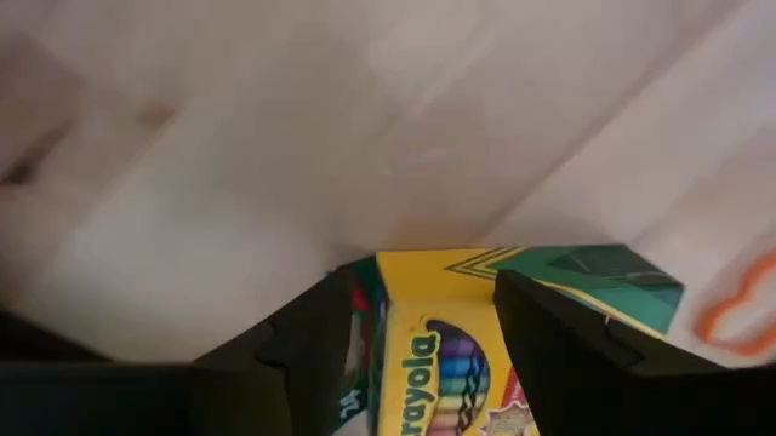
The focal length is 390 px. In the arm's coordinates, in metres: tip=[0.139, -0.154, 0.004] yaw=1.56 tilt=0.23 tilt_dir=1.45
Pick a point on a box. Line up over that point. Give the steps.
Box: pixel (439, 351)
Where the gripper would land: (427, 289)
Error right in the image ≈ 0.001 m
Error up in the image ≈ -0.017 m
Image right, in the arm's axes = (cos(yaw), sin(yaw)) = (cos(1.56), sin(1.56)) = (0.011, 1.000)
Image up, in the arm's axes = (-sin(yaw), cos(yaw)) = (-1.000, 0.011)
Move = error right * image right + error up * image up = 0.001 * (0.011, 1.000) + (-0.017) * (-1.000, 0.011) = (0.017, 0.001) m
Target = tip + move = (0.139, -0.154) + (0.017, 0.001) = (0.156, -0.153) m
Distance to move = sqrt(0.017^2 + 0.001^2) = 0.017 m
Already lined up (within 0.02 m)? 0.017 < 0.02, so yes
